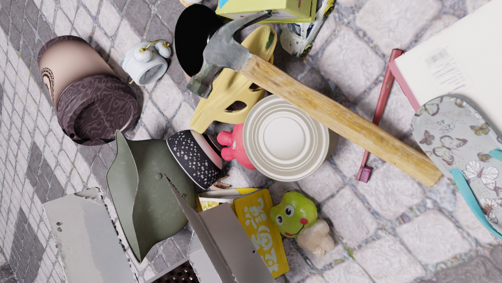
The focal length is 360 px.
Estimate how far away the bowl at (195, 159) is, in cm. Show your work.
Edges: (175, 133), (214, 182)
Actual span parallel to the image plane ≈ 11.9 cm
Apparent span = √((214 - 175)² + (182 - 133)²) = 63 px
Distance = focal length × actual span / apparent span = 360 × 11.9 / 63 = 68.0 cm
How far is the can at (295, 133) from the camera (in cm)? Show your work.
Edges: (246, 117), (321, 165)
Actual span parallel to the image plane ≈ 12.9 cm
Apparent span = √((321 - 246)² + (165 - 117)²) = 89 px
Distance = focal length × actual span / apparent span = 360 × 12.9 / 89 = 52.2 cm
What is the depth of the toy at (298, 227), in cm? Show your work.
Edges: (283, 195), (324, 255)
Actual span parallel to the image plane ≈ 12.1 cm
Apparent span = √((324 - 283)² + (255 - 195)²) = 73 px
Distance = focal length × actual span / apparent span = 360 × 12.1 / 73 = 59.7 cm
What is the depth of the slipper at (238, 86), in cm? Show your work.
Edges: (274, 29), (199, 133)
Actual span parallel to the image plane ≈ 20.4 cm
Apparent span = √((274 - 199)² + (133 - 29)²) = 128 px
Distance = focal length × actual span / apparent span = 360 × 20.4 / 128 = 57.4 cm
